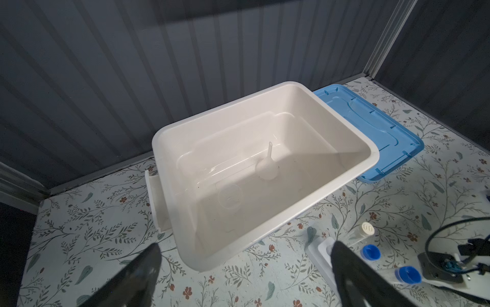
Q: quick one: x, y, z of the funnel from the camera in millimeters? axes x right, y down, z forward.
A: [56, 36, 457]
